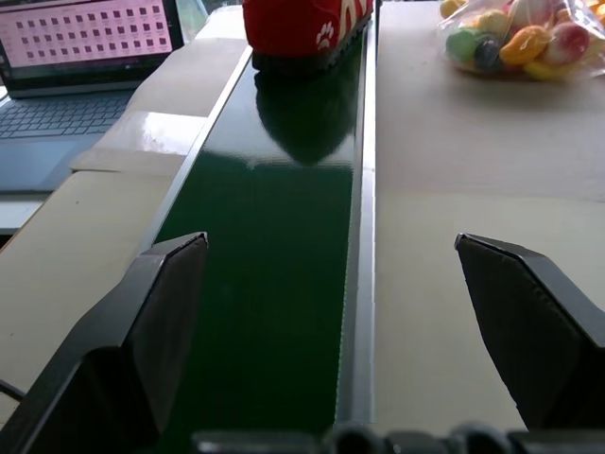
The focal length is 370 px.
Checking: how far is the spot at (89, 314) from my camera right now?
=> about 6.3 cm
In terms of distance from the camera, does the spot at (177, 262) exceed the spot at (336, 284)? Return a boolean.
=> false
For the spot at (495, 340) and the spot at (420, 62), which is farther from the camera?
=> the spot at (420, 62)
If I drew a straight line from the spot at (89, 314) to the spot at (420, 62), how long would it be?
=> about 39.2 cm
